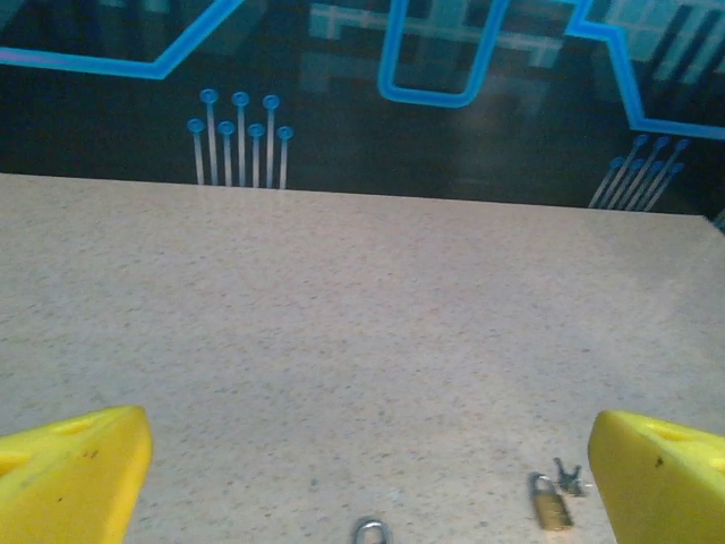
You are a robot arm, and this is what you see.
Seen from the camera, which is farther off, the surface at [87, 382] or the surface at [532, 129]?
the surface at [532, 129]
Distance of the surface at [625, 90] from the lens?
59.3 cm
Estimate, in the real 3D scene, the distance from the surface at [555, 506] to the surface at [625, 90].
53.6 cm
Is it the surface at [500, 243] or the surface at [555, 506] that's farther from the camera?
the surface at [500, 243]
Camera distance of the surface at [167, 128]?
54.9 cm
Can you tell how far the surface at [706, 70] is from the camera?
58.8 cm
